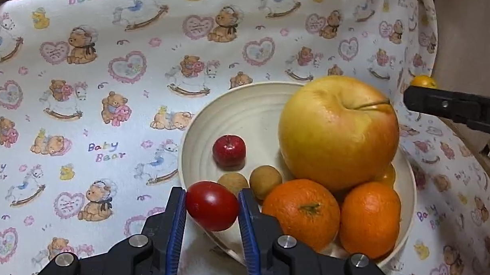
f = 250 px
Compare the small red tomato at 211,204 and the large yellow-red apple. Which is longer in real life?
The large yellow-red apple
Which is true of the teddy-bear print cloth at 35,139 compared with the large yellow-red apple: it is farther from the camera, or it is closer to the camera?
Farther
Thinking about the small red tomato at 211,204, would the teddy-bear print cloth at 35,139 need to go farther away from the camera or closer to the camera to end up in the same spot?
Closer
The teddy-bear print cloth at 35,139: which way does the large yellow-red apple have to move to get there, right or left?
Left
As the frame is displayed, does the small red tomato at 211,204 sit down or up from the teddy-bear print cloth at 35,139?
Down
